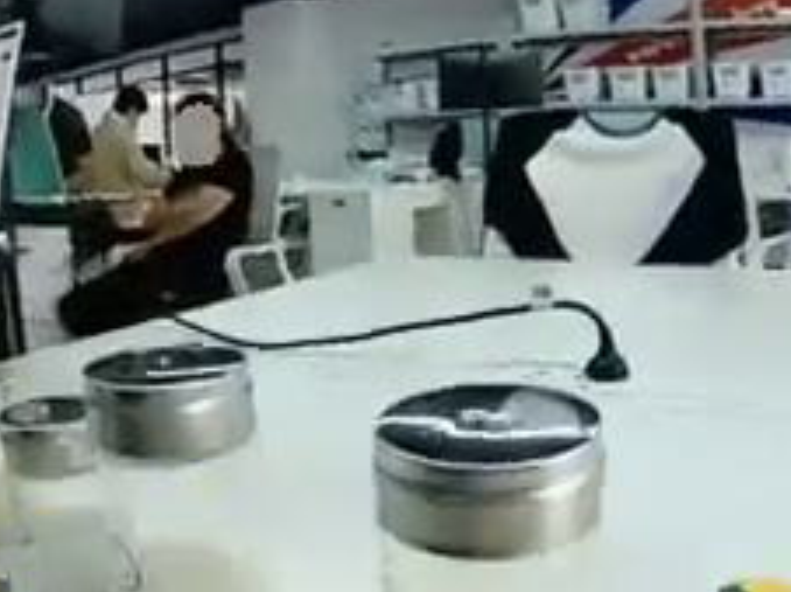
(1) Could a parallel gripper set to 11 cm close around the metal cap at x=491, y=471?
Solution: Yes
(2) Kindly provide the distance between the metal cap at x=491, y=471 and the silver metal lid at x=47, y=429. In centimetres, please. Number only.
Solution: 18.8
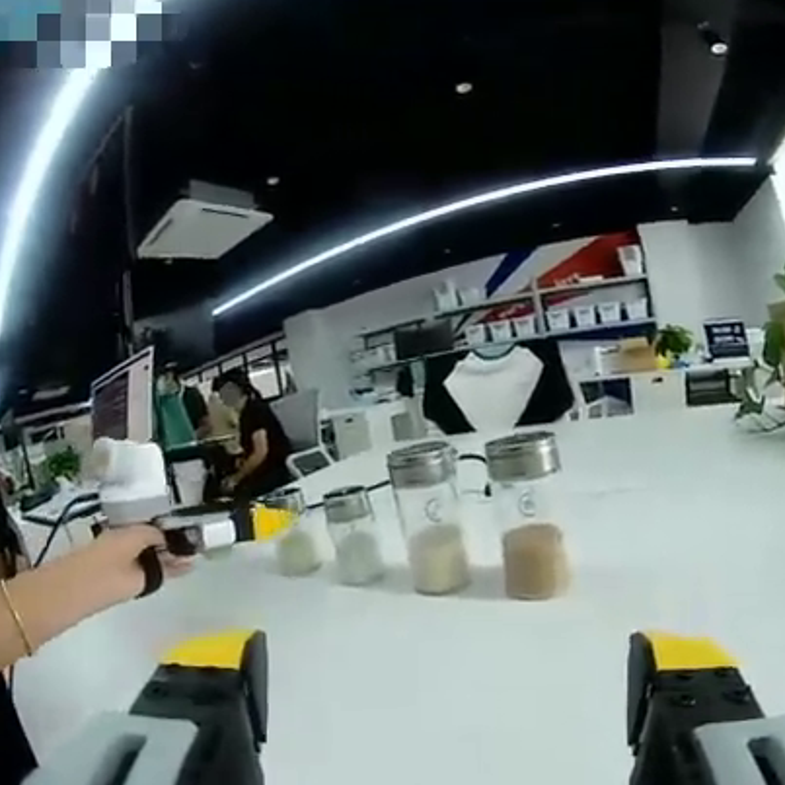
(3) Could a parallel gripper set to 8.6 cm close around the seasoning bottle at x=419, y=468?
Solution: Yes
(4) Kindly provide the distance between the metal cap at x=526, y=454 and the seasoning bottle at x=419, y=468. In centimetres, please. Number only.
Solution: 8.5
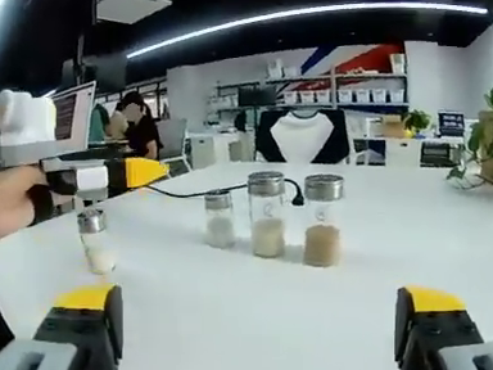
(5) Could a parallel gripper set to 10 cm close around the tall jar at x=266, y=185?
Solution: Yes
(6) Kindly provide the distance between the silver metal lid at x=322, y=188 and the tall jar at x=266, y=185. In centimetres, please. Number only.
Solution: 8.0
